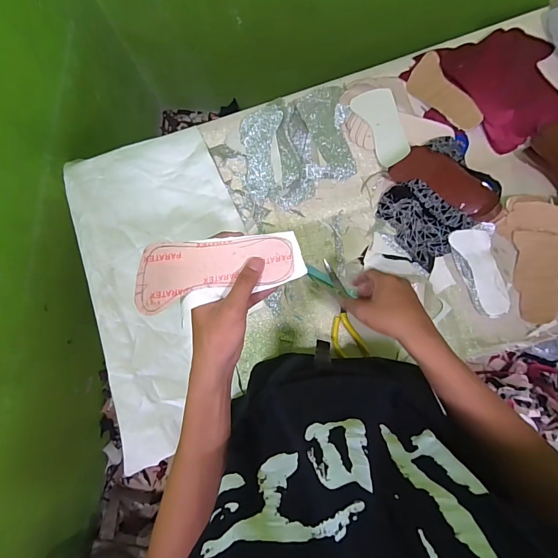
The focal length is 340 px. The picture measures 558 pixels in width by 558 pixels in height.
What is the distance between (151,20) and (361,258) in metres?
1.006

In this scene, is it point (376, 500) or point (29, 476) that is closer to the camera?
point (376, 500)

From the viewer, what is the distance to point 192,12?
107.1cm

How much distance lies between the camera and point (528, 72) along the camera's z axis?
0.705 m

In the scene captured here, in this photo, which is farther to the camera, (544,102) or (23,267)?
(23,267)

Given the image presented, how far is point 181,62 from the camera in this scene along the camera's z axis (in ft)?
4.103

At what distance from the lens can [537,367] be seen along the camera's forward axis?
4.524 ft

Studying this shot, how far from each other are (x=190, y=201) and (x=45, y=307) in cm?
57.6

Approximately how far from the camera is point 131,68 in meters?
1.203

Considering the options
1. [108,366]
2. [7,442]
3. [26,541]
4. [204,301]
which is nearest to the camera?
[204,301]

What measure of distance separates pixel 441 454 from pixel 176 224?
60.3 centimetres

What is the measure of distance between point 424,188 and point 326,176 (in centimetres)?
18.2

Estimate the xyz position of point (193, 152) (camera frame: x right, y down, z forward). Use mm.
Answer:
(-188, -268, 729)

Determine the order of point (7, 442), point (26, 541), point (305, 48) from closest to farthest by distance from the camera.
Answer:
point (7, 442), point (26, 541), point (305, 48)

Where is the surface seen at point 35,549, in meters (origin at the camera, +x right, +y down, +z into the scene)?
(-0.736, 0.817, 0.940)

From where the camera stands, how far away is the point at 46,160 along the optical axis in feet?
2.853

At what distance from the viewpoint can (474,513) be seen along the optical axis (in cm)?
22.9

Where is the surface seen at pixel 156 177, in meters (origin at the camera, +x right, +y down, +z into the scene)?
(-0.268, -0.216, 0.725)

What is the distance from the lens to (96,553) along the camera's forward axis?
980 millimetres

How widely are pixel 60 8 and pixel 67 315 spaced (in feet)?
2.739

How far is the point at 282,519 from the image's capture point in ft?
0.839

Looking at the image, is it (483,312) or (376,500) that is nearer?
(376,500)

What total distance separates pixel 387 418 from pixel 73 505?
133.4 cm
